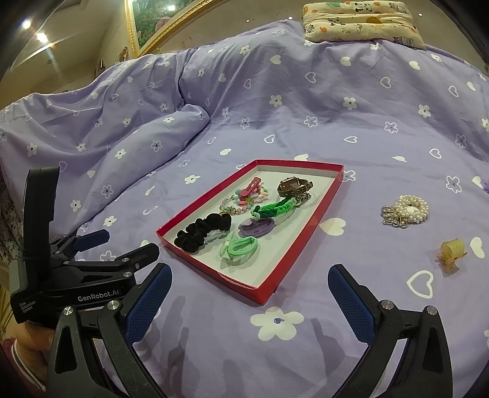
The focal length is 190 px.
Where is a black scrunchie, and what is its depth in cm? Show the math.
Location: (189, 239)
Edges: (178, 247), (228, 214)
Size in pixels = √((228 − 178)² + (247 − 214)²) = 60 px
Actual size ≈ 8.9 cm
Distance = focal length × actual size / size in pixels = 190 × 8.9 / 60 = 28.2 cm
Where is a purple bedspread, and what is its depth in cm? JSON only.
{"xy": [138, 143], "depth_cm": 57.2}
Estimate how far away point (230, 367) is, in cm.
11.0
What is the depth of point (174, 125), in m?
0.655
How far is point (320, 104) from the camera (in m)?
0.471
